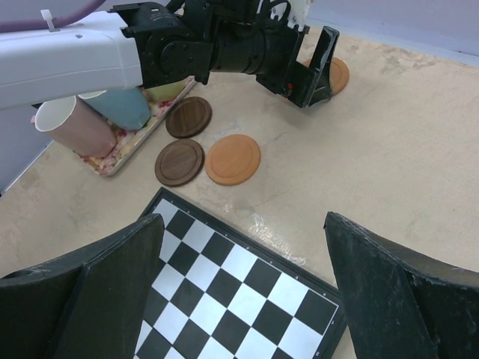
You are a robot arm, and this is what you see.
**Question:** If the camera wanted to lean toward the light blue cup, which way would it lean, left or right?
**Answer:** Left

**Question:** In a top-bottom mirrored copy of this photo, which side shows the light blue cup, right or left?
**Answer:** Left

